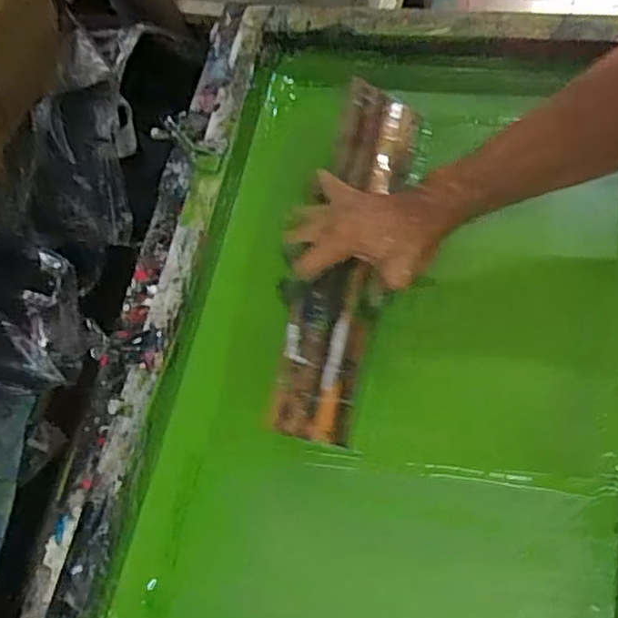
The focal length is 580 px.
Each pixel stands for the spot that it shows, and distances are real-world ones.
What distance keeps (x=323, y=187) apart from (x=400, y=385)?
180 millimetres

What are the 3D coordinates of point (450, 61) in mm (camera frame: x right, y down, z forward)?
(150, -248, 596)

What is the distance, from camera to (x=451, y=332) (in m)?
0.510

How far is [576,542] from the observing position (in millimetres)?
408

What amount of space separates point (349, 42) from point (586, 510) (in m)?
0.509

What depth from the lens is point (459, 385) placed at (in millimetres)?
485

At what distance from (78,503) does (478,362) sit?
0.378 m

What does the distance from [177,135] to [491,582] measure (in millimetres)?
486

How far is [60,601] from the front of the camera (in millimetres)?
472

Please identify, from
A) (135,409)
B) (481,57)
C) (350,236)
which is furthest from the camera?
(481,57)

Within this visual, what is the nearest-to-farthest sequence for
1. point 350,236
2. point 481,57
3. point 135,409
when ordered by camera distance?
point 350,236, point 135,409, point 481,57

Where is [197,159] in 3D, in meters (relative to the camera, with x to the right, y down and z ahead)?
(-0.096, -0.138, 0.599)

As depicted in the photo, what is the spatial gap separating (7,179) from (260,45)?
1.012 ft

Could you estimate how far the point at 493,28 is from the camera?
0.564m

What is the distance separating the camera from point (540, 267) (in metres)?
0.512

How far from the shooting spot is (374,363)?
499 millimetres

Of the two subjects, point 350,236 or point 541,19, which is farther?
point 541,19

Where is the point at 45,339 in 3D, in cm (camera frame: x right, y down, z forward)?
(-26.0, 3.7, 66.1)

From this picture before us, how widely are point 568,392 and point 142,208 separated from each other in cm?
61.0

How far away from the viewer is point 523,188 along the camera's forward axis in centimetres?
43.5

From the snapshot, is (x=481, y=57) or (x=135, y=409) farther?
(x=481, y=57)

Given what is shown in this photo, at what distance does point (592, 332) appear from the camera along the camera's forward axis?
1.538 feet
